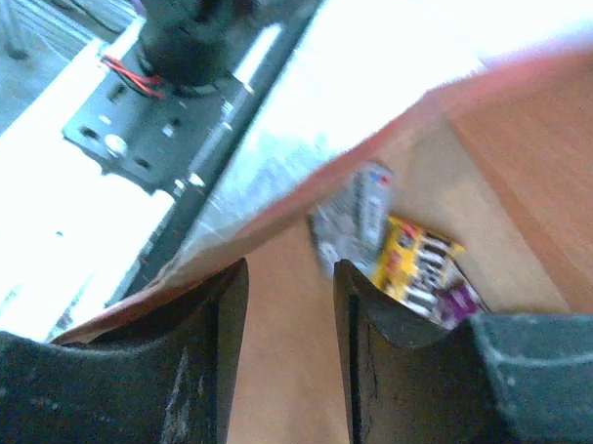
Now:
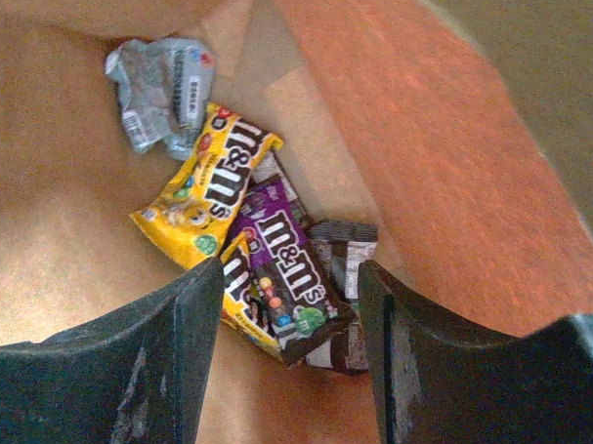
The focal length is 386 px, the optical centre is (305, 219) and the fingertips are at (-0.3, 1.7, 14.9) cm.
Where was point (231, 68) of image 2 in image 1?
[404, 181]
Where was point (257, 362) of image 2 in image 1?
out of view
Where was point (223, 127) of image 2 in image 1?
[410, 245]
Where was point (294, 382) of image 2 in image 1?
out of view
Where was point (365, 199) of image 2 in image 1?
[552, 297]
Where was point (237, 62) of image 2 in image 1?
[409, 174]
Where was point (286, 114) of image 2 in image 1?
[462, 218]
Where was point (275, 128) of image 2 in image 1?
[451, 233]
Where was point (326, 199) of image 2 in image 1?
[507, 297]
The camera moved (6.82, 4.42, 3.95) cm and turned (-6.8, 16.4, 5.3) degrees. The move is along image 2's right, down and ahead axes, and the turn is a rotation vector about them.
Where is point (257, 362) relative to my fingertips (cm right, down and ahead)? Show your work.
In image 1: out of view, so can't triangulate
Depth ≈ 27.2 cm
Right of the camera = (x - centre x) · depth / focal length = (257 - 305) · 27.2 / 386 = -3.4 cm
Down from the camera = (y - centre y) · depth / focal length = (362 - 219) · 27.2 / 386 = 10.1 cm
Offset = (right, down, depth) - fingertips = (-3.4, 10.1, 27.2) - (-0.3, 1.7, 14.9) = (-3.1, 8.4, 12.3) cm
Between the fingers? no
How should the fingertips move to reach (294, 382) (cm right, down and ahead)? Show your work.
In image 1: out of view, so can't triangulate
Depth ≈ 29.3 cm
Right of the camera = (x - centre x) · depth / focal length = (294 - 305) · 29.3 / 386 = -0.8 cm
Down from the camera = (y - centre y) · depth / focal length = (382 - 219) · 29.3 / 386 = 12.4 cm
Offset = (right, down, depth) - fingertips = (-0.8, 12.4, 29.3) - (-0.3, 1.7, 14.9) = (-0.5, 10.7, 14.4) cm
Between the fingers? no
